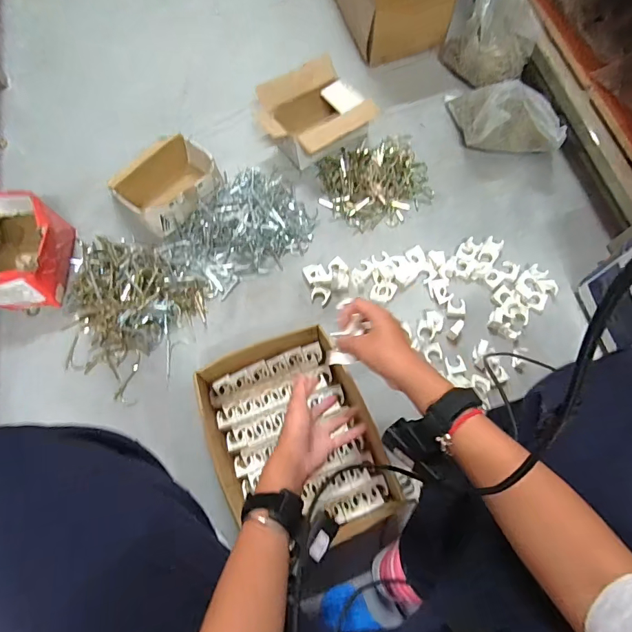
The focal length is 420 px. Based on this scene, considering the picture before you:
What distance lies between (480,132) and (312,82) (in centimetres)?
36.1

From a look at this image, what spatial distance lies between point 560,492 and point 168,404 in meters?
0.610

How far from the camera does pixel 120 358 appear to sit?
2.509 ft

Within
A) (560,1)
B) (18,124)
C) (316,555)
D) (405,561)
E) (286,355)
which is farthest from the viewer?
(18,124)

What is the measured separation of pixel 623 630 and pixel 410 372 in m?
0.237

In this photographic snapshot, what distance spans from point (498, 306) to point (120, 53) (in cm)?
108.3

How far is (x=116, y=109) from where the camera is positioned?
0.992 meters

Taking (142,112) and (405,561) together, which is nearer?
(405,561)

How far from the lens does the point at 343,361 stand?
0.507m

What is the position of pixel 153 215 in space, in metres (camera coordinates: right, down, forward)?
(-0.307, -0.191, 0.786)

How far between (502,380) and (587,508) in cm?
42.3

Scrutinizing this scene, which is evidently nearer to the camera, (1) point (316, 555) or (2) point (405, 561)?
(1) point (316, 555)

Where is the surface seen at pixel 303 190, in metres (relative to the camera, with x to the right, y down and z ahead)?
(-0.025, -0.264, 0.873)

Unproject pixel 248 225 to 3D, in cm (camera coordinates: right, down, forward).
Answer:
(-13.2, -17.6, 80.8)

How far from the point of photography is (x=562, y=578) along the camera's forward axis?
310 millimetres

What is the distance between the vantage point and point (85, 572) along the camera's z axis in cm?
37.7

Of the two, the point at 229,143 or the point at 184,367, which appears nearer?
the point at 184,367

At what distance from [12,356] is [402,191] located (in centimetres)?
81.2

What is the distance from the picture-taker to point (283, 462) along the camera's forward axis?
0.455 m

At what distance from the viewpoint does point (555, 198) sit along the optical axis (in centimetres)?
87.5

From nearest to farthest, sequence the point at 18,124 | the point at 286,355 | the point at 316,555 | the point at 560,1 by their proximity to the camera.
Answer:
the point at 316,555 < the point at 286,355 < the point at 560,1 < the point at 18,124

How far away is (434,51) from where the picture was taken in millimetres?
1003

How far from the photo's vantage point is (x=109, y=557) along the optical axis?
0.393 m
